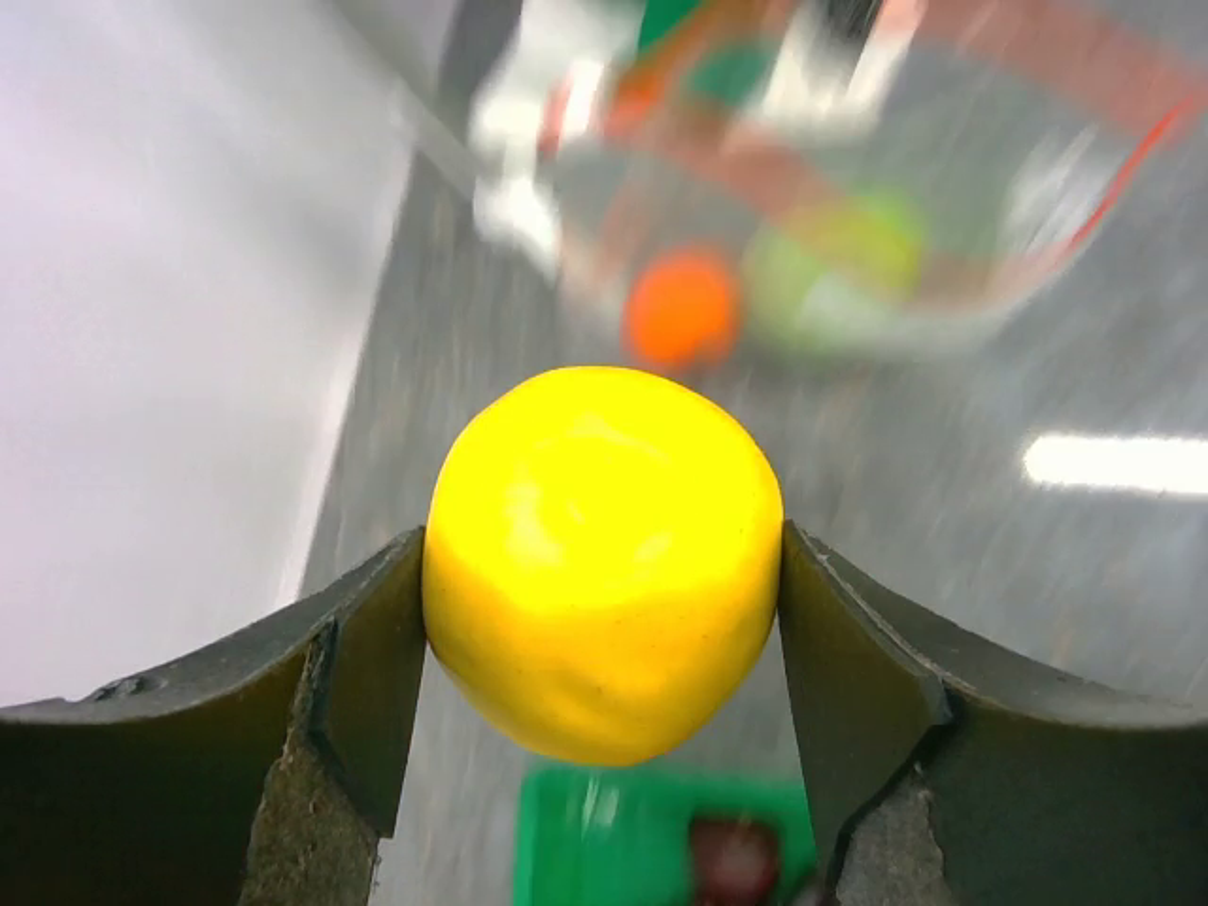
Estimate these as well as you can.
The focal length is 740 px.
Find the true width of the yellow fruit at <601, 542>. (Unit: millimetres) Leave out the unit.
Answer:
63
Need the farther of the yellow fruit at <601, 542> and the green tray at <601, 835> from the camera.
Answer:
green tray
